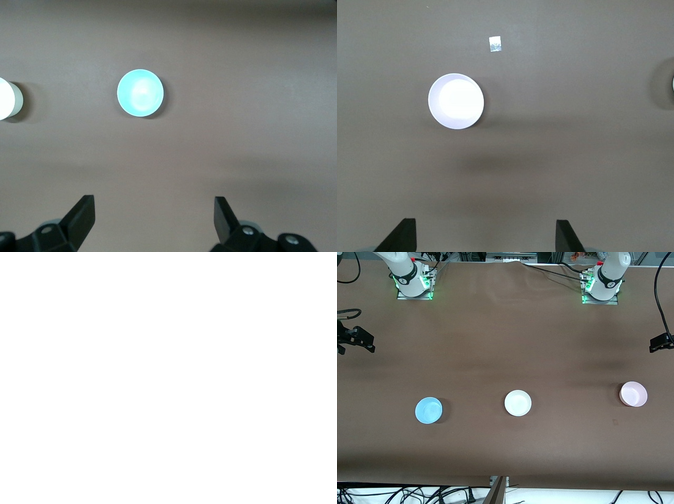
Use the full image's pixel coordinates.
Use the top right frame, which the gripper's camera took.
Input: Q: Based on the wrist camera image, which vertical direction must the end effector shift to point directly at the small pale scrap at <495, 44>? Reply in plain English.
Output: Shift up.
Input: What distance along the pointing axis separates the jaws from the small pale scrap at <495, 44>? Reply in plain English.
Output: About 14.4 in along the axis.
